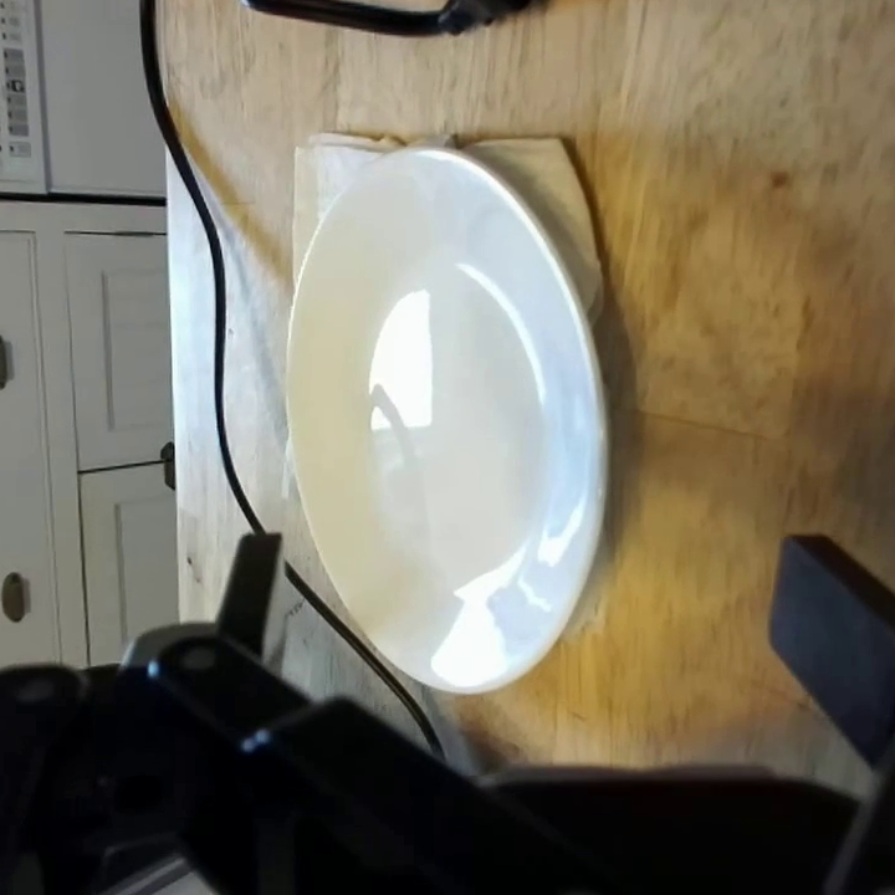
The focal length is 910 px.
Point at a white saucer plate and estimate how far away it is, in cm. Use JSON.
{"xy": [449, 417], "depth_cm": 30.4}
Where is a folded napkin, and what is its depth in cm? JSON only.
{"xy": [559, 194], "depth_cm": 24.9}
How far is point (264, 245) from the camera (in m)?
0.403
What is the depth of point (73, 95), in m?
1.296
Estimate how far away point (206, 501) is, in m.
0.489
